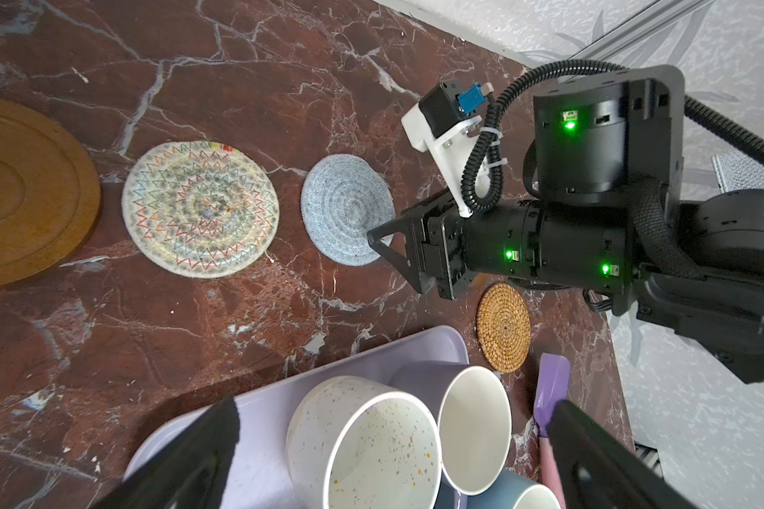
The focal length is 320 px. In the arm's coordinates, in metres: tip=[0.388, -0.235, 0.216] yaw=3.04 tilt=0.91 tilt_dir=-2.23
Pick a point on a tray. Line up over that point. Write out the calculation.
Tray: at (261, 498)
Spot straight below the gripper: (243, 364)
Offset right in the image ≈ 0.023 m
Offset up in the image ≈ -0.090 m
Image right, in the arm's axes = (cos(yaw), sin(yaw)) = (cos(3.04), sin(3.04)) = (-0.995, 0.101)
Image up, in the arm's axes = (-sin(yaw), cos(yaw)) = (-0.101, -0.995)
Move = offset right * image right + offset up * image up = 0.023 * (-0.995, 0.101) + (-0.090) * (-0.101, -0.995) = (-0.014, 0.092) m
Goal = tip + move = (0.388, -0.235) + (-0.014, 0.092) = (0.374, -0.143) m
Length of the move = sqrt((-0.014)^2 + 0.092^2) = 0.093 m
Already lined up (within 0.02 m)? 0.093 >= 0.02, so no
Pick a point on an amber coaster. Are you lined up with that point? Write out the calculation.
Amber coaster: at (504, 330)
Spot straight below the gripper: (243, 364)
Offset right in the image ≈ 0.318 m
Offset up in the image ≈ 0.023 m
Image right, in the arm's axes = (cos(yaw), sin(yaw)) = (cos(3.04), sin(3.04)) = (-0.995, 0.101)
Image up, in the arm's axes = (-sin(yaw), cos(yaw)) = (-0.101, -0.995)
Move = offset right * image right + offset up * image up = 0.318 * (-0.995, 0.101) + 0.023 * (-0.101, -0.995) = (-0.319, 0.009) m
Goal = tip + move = (0.388, -0.235) + (-0.319, 0.009) = (0.069, -0.226) m
Length of the move = sqrt((-0.319)^2 + 0.009^2) = 0.319 m
Lined up (within 0.02 m)? 0.319 >= 0.02, so no
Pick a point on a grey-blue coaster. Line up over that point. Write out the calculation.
Grey-blue coaster: at (347, 205)
Spot straight below the gripper: (243, 364)
Offset right in the image ≈ 0.080 m
Offset up in the image ≈ 0.138 m
Image right, in the arm's axes = (cos(yaw), sin(yaw)) = (cos(3.04), sin(3.04)) = (-0.995, 0.101)
Image up, in the arm's axes = (-sin(yaw), cos(yaw)) = (-0.101, -0.995)
Move = offset right * image right + offset up * image up = 0.080 * (-0.995, 0.101) + 0.138 * (-0.101, -0.995) = (-0.094, -0.129) m
Goal = tip + move = (0.388, -0.235) + (-0.094, -0.129) = (0.294, -0.364) m
Length of the move = sqrt((-0.094)^2 + (-0.129)^2) = 0.160 m
Already lined up (within 0.02 m)? 0.160 >= 0.02, so no
